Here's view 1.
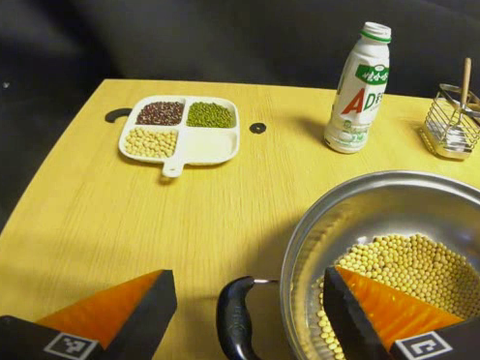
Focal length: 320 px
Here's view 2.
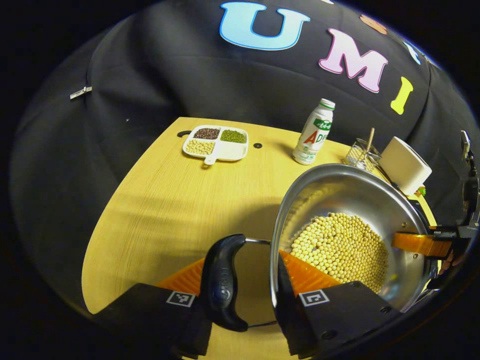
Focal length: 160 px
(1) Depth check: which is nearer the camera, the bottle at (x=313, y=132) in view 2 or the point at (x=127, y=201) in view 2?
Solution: point at (x=127, y=201) in view 2
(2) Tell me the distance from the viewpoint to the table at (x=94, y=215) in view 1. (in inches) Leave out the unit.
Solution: 12.0
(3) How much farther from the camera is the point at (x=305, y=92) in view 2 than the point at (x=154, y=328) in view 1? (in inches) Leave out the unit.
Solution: 14.4
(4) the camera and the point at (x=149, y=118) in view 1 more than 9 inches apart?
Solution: yes
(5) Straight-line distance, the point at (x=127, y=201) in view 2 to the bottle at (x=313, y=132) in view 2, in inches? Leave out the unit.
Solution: 17.1
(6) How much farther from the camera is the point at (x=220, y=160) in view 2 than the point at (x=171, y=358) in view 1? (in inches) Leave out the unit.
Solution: 6.5
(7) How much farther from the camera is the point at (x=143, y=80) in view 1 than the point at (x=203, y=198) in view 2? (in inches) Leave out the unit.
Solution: 11.0
